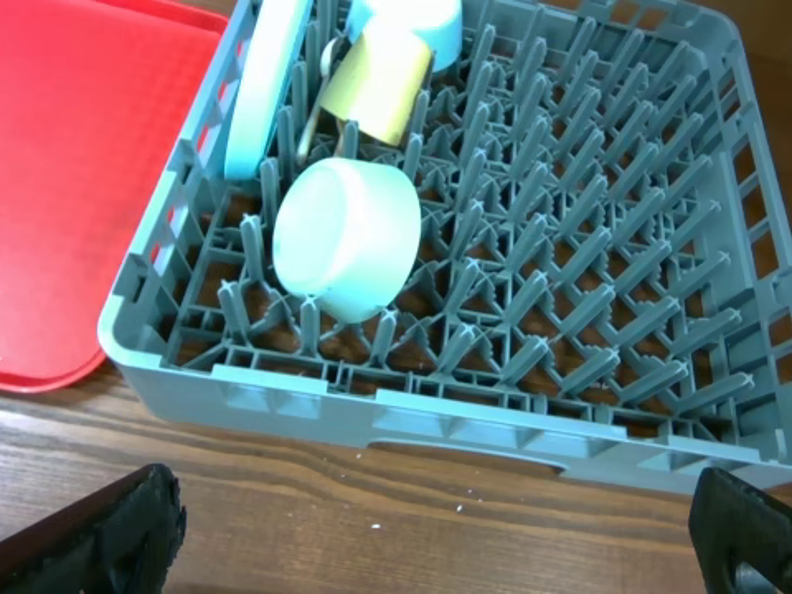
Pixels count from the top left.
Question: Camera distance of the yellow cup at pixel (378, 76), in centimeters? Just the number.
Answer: 42.1

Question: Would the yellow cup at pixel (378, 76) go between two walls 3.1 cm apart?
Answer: nope

